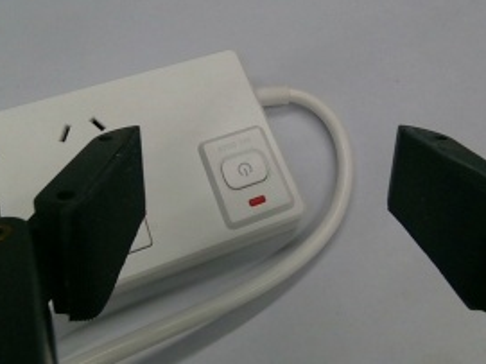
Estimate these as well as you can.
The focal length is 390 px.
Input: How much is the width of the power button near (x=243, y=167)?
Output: 1.7 centimetres
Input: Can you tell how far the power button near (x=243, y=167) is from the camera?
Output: 15.9 centimetres
